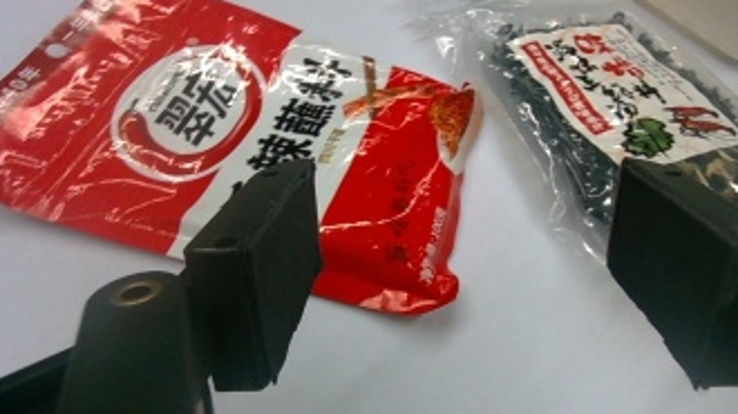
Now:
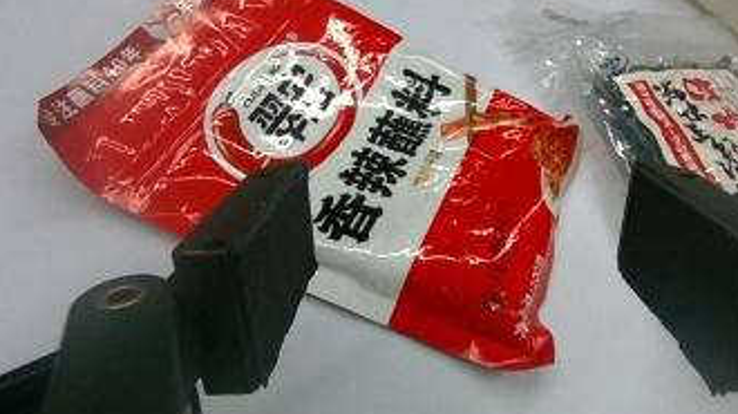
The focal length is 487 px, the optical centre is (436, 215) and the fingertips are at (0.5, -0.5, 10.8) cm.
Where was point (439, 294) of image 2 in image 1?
[347, 255]
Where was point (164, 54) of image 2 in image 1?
[64, 71]
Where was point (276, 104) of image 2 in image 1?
[182, 105]
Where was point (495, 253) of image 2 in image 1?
[398, 212]
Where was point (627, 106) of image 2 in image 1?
[520, 66]
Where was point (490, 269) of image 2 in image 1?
[392, 226]
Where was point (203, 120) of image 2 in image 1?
[110, 128]
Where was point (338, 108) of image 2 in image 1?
[244, 102]
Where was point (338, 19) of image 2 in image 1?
[237, 20]
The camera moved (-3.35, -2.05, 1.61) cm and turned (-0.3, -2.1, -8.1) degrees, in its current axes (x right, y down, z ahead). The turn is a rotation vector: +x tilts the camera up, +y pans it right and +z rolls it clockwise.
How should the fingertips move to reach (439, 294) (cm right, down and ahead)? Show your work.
In image 1: (347, 255)
Lens distortion: small
With the camera's turn undone = (347, 255) rotated by (0.3, 2.1, 8.1) degrees = (361, 241)
Disparity in x = 361 - 439 = -78 px
Pixels from centre = 361 - 436 = -75 px
Depth = (focal length · move right - pixels from centre · move ahead) / disparity = (487 · (-3.35) - (-75) · 1.61) / (-78) = (-1631.45 - (-120.75)) / (-78) = -1510.7 / (-78) = 19.4 cm
Right of the camera = (x - centre x) · depth / focal length = (439 - 436) · 19.4 / 487 = 0.1 cm
Down from the camera = (y - centre y) · depth / focal length = (294 - 215) · 19.4 / 487 = 3.1 cm
From the fingertips = (right, down, depth) - fingertips = (0.1, 3.1, 19.4) - (0.5, -0.5, 10.8) = (-0.4, 3.6, 8.6) cm
Between the fingers? no
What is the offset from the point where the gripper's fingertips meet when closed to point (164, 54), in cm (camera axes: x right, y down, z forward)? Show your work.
In image 1: (64, 71)
Lens distortion: small
With the camera's turn undone = (64, 71) rotated by (0.3, 2.1, 8.1) degrees = (114, 23)
Disparity in x = 114 - 164 = -50 px
Pixels from centre = 114 - 436 = -322 px
Depth = (focal length · move right - pixels from centre · move ahead) / disparity = (487 · (-3.35) - (-322) · 1.61) / (-50) = (-1631.45 - (-518.42)) / (-50) = -1113.03 / (-50) = 22.3 cm
Right of the camera = (x - centre x) · depth / focal length = (164 - 436) · 22.3 / 487 = -12.5 cm
Down from the camera = (y - centre y) · depth / focal length = (54 - 215) · 22.3 / 487 = -7.4 cm
From the fingertips = (right, down, depth) - fingertips = (-12.5, -7.4, 22.3) - (0.5, -0.5, 10.8) = (-13.0, -6.9, 11.5) cm
Between the fingers? no
